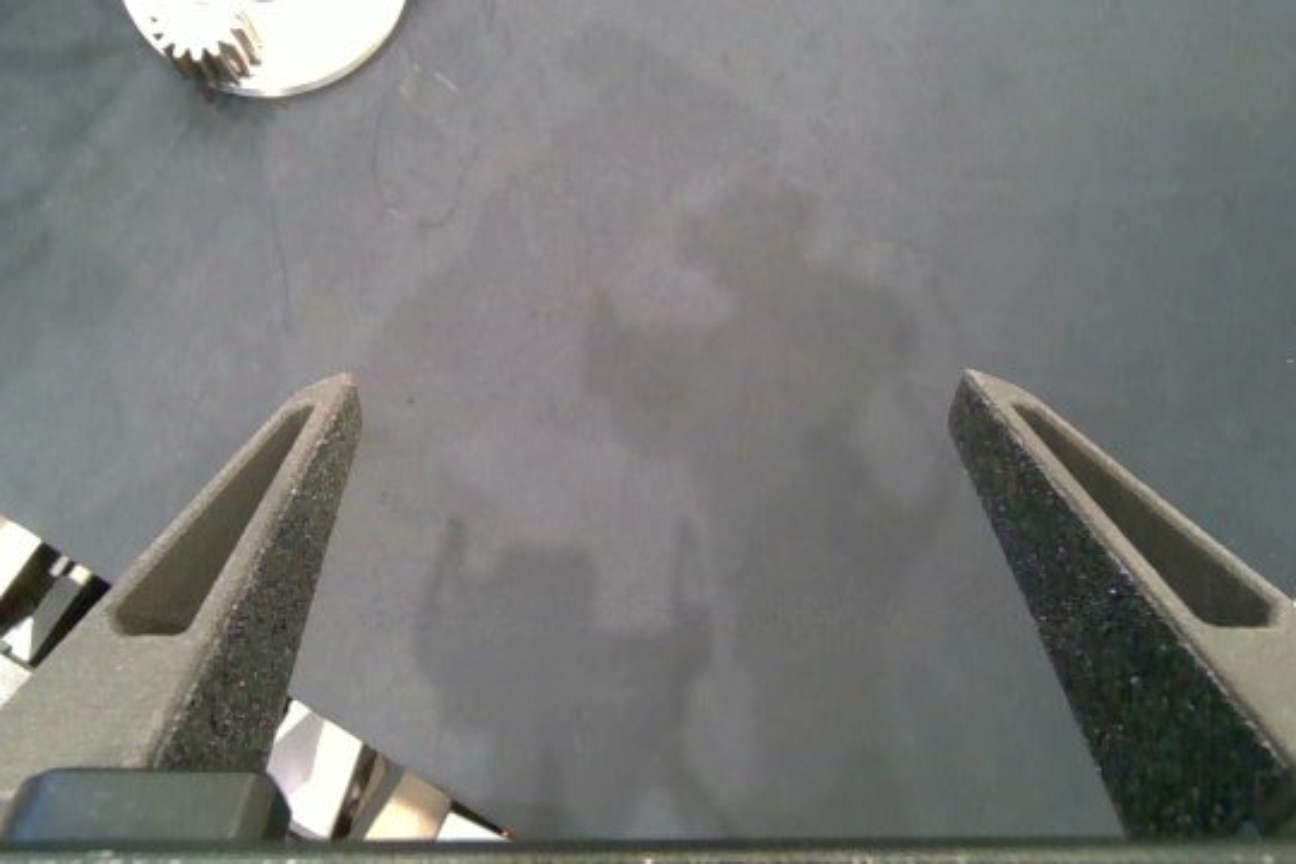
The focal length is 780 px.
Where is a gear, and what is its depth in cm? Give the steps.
Position in the image: (202, 58)
Edge pixels: (154, 43), (260, 43)
Size in the image = 260 - 154 = 106 px
Physical size ≈ 4.8 cm
Distance from the camera = focal length · physical size / size in the image = 780 · 4.8 / 106 = 35.3 cm
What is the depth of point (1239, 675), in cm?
7.1
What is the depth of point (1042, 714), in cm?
35.8
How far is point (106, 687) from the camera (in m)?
0.071
